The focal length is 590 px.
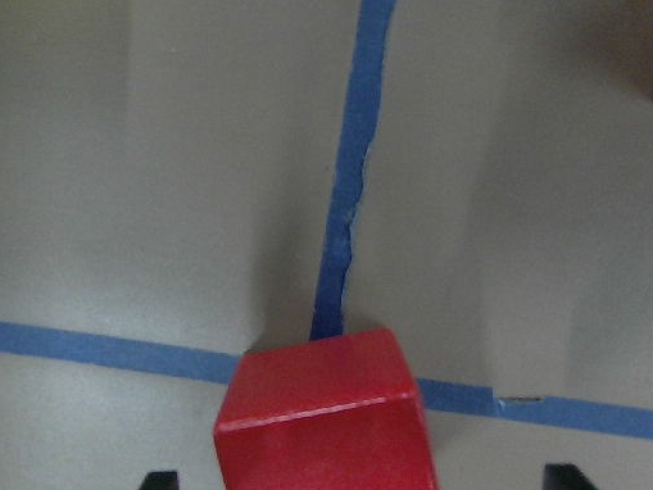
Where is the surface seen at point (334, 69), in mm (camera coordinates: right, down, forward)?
(2, -49, 169)

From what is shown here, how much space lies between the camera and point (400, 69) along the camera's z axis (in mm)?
169

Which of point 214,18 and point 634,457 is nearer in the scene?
point 214,18

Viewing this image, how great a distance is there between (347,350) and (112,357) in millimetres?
74

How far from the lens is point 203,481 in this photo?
0.19 meters

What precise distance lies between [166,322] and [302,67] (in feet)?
0.28

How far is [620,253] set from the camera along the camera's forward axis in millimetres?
177

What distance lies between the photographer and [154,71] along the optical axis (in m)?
0.17

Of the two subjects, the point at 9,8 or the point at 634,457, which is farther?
the point at 634,457

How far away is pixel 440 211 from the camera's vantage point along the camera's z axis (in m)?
0.17

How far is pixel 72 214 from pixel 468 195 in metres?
0.12

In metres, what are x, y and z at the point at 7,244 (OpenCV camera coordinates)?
(-0.096, 0.000, 0.176)

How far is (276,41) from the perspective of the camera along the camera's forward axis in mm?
167

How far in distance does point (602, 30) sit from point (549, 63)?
17 mm

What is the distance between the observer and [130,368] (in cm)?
18.2

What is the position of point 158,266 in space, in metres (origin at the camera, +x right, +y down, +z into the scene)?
(-0.050, 0.006, 0.177)

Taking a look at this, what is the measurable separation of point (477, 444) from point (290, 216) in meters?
0.09

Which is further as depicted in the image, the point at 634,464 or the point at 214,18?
the point at 634,464

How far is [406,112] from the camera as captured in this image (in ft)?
0.56

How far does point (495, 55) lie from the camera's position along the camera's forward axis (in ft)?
0.55

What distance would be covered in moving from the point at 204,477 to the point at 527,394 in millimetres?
106
